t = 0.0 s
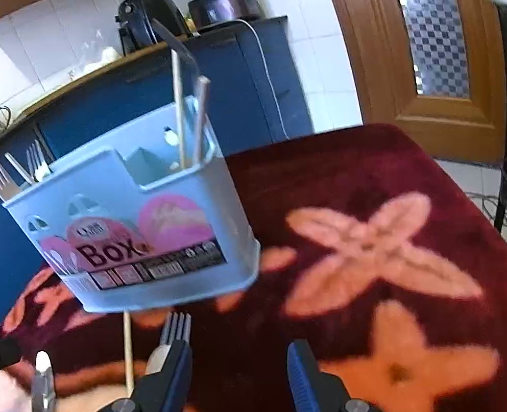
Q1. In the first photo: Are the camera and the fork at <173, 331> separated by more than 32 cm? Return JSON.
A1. {"answer": false}

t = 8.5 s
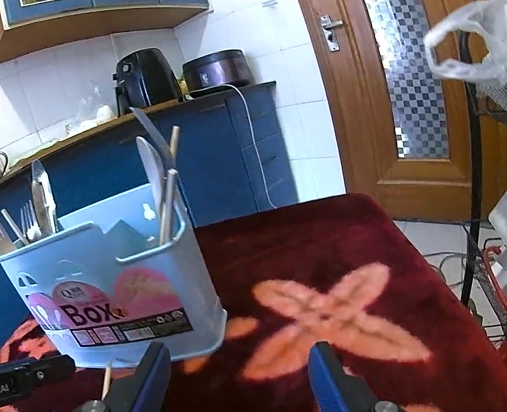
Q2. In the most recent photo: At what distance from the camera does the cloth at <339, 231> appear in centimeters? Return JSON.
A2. {"answer_cm": 38.3}

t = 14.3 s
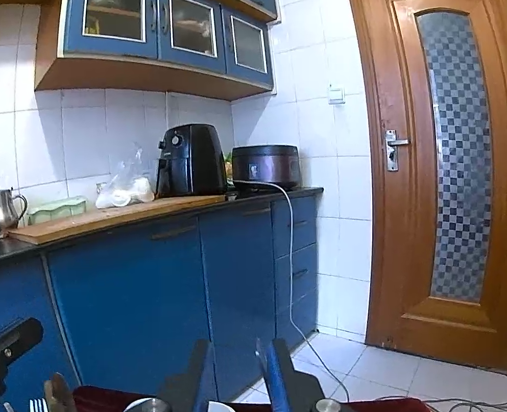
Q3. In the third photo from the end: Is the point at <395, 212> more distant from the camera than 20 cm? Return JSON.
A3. {"answer": true}

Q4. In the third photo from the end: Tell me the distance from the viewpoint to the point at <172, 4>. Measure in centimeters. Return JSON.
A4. {"answer_cm": 107.5}

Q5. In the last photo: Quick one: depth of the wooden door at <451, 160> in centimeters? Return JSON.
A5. {"answer_cm": 111.5}

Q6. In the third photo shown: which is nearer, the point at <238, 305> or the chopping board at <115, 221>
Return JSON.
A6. {"answer": "chopping board at <115, 221>"}

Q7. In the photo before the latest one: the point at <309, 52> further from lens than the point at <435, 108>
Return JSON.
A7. {"answer": true}

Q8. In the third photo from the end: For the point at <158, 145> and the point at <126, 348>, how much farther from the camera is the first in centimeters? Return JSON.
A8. {"answer_cm": 3.9}

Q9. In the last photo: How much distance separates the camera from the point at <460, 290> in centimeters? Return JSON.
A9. {"answer_cm": 112.6}

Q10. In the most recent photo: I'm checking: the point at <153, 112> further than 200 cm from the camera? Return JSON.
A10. {"answer": false}

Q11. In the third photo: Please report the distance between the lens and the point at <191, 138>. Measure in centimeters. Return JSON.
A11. {"answer_cm": 112.9}

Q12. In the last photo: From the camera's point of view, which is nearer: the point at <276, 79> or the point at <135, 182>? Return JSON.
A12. {"answer": "point at <135, 182>"}

